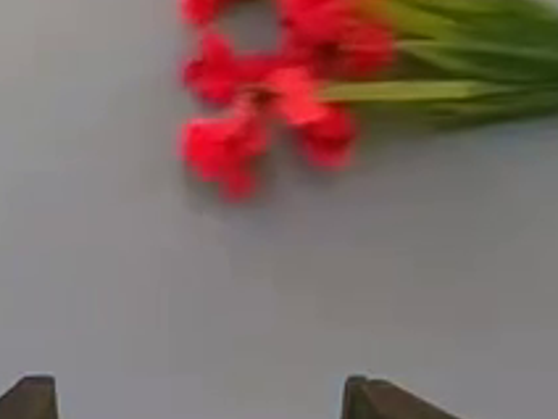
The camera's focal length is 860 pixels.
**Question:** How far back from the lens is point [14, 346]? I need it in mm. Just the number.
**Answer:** 263

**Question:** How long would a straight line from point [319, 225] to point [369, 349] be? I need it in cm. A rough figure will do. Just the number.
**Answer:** 5

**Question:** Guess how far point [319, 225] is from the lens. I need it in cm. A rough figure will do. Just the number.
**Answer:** 31

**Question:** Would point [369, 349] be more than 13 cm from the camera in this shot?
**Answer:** Yes.

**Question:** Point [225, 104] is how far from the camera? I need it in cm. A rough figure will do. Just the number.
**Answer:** 32

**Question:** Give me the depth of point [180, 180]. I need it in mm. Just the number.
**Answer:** 306

